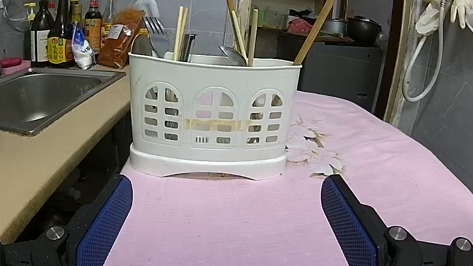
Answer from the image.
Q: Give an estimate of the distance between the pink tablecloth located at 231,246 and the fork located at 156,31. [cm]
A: Approximately 75.0 centimeters.
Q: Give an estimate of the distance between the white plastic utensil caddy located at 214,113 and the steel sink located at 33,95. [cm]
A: Approximately 67.8 centimeters.
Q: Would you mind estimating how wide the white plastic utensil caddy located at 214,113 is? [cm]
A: Approximately 17.2 centimeters.
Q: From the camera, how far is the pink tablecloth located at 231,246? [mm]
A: Approximately 185 millimeters.
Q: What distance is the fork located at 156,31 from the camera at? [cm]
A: Approximately 81.0 centimeters.
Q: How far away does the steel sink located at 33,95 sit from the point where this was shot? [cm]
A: Approximately 64.2 centimeters.
